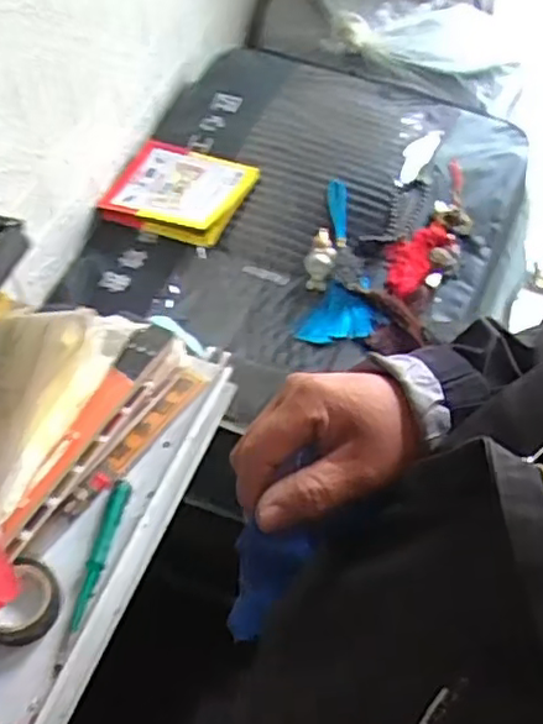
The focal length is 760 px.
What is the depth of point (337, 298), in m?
1.01
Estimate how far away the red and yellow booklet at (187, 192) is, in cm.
113.3
